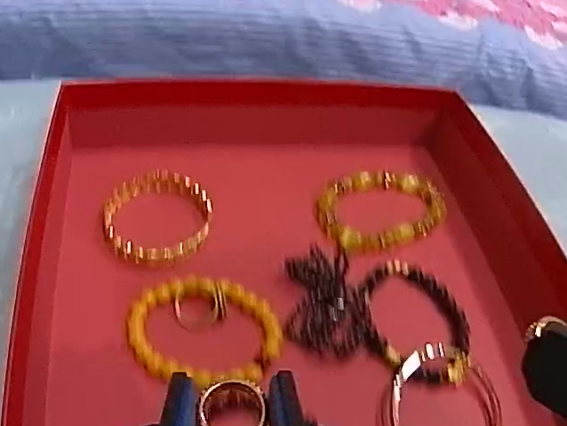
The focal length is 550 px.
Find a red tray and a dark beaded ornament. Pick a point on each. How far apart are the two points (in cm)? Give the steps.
Red tray: at (266, 147), depth ≈ 33.0 cm
Dark beaded ornament: at (325, 324), depth ≈ 24.5 cm
Offset in the image plane ≈ 9.8 cm
Depth offset = 33.0 − 24.5 = 8.5 cm
Total distance = √(offset in the image plane² + depth offset²) = √(9.8² + 8.5²) = 13.0 cm
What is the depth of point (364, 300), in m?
0.256
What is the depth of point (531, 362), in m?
0.113
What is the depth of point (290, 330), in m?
0.244
